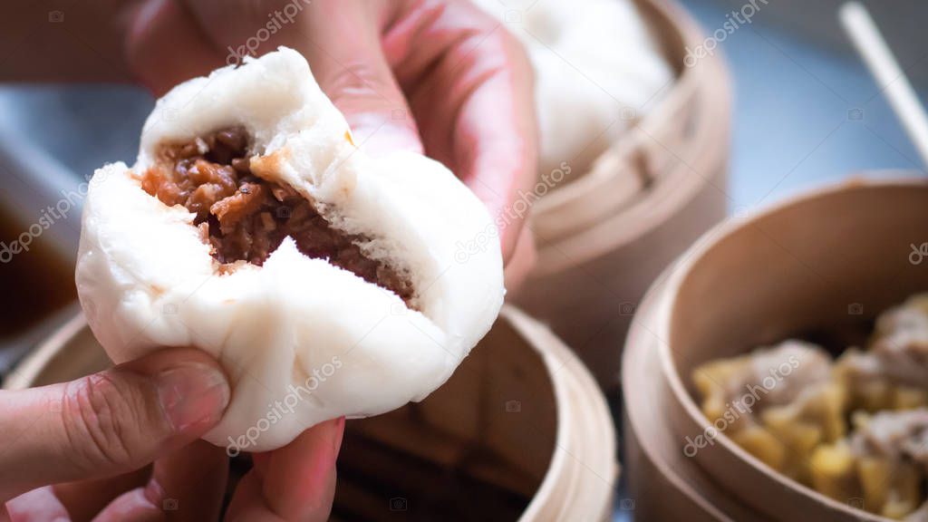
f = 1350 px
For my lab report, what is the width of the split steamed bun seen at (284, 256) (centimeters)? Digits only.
8
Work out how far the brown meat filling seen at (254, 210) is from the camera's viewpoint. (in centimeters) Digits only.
27
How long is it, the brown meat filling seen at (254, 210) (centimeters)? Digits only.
6
